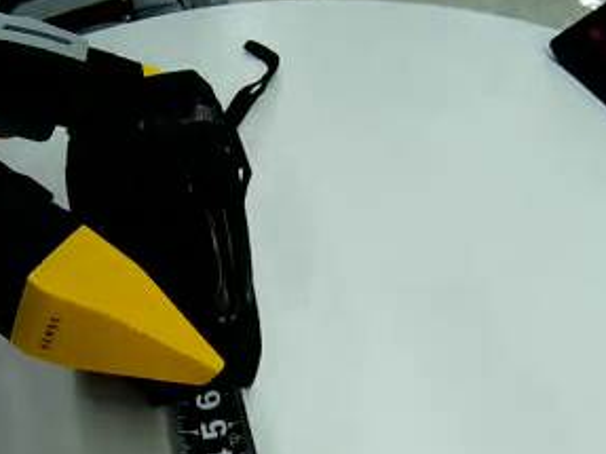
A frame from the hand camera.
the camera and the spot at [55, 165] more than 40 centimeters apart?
no
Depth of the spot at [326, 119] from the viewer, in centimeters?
approx. 25.4 centimeters
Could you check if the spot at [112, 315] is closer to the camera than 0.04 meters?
no
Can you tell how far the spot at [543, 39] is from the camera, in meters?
approx. 0.432 meters
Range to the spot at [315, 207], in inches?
approx. 8.0 inches
